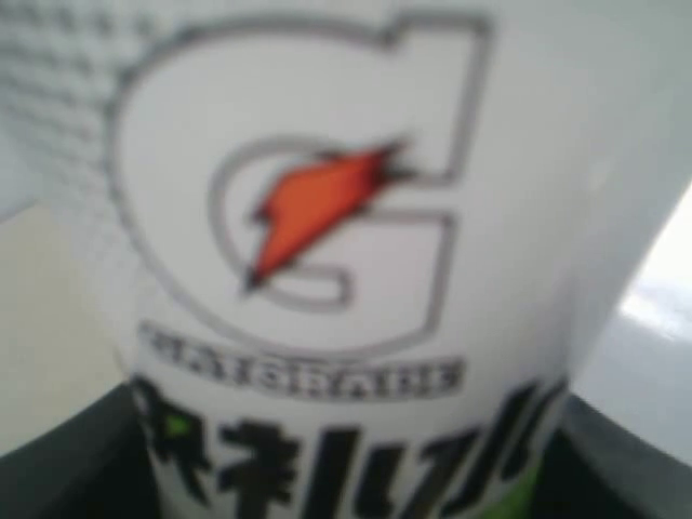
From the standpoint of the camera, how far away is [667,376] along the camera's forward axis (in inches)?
6.91

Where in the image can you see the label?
[325,270]

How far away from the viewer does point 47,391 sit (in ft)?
0.645

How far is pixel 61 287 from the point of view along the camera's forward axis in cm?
25.0

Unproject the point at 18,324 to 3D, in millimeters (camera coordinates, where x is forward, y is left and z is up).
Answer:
(227, 137, -38)

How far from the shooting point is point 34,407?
0.192 m

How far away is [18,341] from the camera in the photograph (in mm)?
218

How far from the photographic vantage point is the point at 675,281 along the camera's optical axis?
8.08 inches

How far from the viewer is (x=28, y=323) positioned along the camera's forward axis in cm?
22.7

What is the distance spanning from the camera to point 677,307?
0.195 meters
